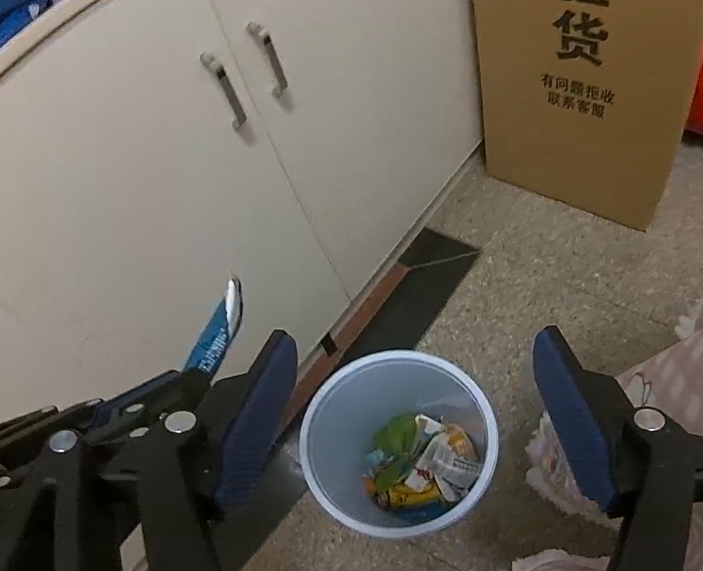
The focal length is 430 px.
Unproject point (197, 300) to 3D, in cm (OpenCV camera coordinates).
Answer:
(-20.8, 2.5, 56.2)

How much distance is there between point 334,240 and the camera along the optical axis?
0.74m

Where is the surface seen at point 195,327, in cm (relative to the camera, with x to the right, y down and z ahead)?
(-21.8, 6.3, 57.9)

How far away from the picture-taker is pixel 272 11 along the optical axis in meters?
0.43

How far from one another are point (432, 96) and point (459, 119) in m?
0.14

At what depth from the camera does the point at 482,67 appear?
78.4 cm

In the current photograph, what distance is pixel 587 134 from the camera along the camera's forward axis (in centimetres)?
74.1

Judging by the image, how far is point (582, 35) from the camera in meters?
0.58

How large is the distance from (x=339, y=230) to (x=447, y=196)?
0.41 m

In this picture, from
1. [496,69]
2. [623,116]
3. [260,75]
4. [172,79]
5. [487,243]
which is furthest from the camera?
[487,243]

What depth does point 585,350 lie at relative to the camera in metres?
0.74

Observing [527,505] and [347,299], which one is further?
[347,299]

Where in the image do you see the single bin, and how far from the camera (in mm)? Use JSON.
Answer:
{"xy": [399, 445], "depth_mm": 698}

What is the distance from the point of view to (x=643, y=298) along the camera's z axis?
0.75 m

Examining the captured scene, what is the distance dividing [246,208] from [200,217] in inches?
2.82

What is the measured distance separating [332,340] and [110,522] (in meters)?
0.81

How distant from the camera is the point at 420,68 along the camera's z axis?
692mm

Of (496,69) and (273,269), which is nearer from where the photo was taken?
(273,269)
